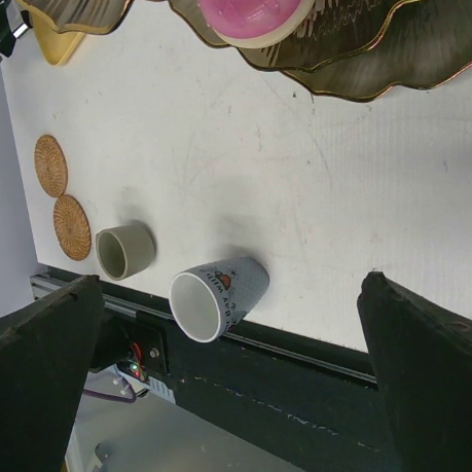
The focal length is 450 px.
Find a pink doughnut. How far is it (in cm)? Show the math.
Pixel: (256, 9)
Edge pixels: (203, 13), (307, 13)
Apparent size = 307 − 203 = 104 px
Real size ≈ 5.5 cm
Depth = focal length × real size / apparent size = 450 × 5.5 / 104 = 23.8 cm
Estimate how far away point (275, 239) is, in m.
0.442
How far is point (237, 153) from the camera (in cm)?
45.0
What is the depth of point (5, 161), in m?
0.805
